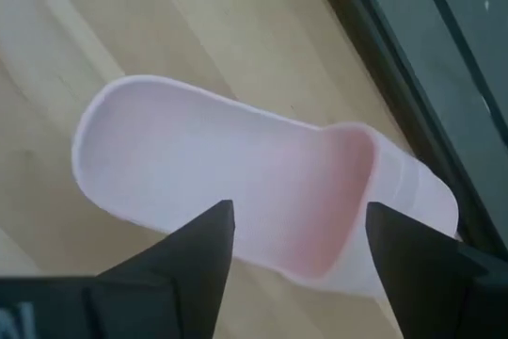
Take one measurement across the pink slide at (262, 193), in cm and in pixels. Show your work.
Physical span ~ 9.2 cm
Edges: (247, 261), (280, 117)
Span in the image = sqrt((280 - 247)**2 + (261 - 117)**2) = 148 px
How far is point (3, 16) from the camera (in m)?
0.150
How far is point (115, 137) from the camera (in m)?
0.149
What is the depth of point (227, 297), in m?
0.191
